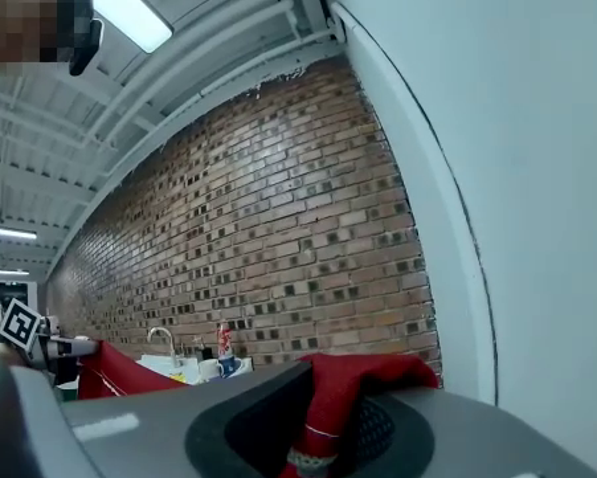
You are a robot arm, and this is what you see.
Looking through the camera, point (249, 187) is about 104.1 cm away.
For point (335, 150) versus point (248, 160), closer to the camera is point (335, 150).
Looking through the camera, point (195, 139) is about 132.4 cm away.
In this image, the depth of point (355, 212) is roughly 81.7 cm.
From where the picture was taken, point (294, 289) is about 84.6 cm away.
